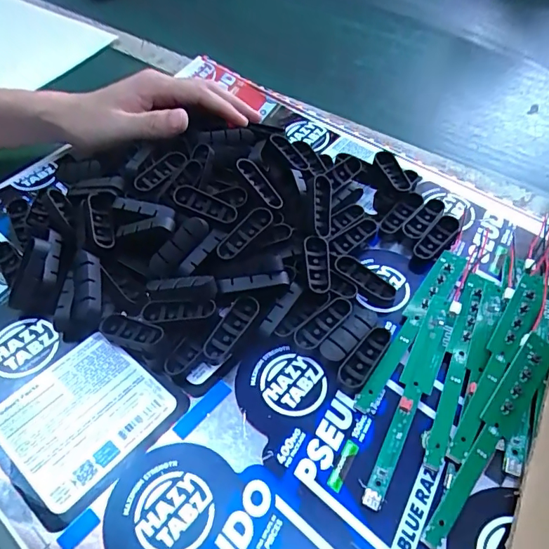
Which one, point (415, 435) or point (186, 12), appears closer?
point (415, 435)

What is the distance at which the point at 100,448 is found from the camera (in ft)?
0.855

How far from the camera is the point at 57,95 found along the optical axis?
1.284 feet

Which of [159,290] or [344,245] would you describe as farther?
[344,245]

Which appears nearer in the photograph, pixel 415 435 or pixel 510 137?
pixel 415 435

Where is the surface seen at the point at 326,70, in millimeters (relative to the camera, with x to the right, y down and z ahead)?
(66, -256, 586)

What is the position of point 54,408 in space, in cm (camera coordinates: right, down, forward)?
(-12.9, 7.9, 27.5)

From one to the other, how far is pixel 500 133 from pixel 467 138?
0.107 ft

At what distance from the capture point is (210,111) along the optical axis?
39.3cm

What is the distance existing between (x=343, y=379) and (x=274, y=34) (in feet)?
1.619

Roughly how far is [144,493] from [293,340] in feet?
0.395

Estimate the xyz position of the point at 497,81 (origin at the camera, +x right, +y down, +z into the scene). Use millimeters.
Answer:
(371, -322, 777)

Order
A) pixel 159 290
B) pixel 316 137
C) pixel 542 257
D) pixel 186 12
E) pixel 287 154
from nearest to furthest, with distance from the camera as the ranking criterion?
pixel 159 290 → pixel 542 257 → pixel 287 154 → pixel 316 137 → pixel 186 12

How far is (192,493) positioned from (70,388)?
0.100 meters

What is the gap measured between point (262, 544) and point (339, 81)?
53.1cm

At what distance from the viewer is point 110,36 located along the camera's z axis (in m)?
0.571

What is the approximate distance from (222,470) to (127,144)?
0.852ft

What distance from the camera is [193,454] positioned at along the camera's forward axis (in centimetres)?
26.0

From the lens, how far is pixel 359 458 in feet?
0.844

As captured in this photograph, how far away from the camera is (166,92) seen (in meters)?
0.381

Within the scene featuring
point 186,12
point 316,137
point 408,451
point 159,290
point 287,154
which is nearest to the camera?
point 408,451

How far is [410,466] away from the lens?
0.256m

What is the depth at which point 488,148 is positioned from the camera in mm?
445
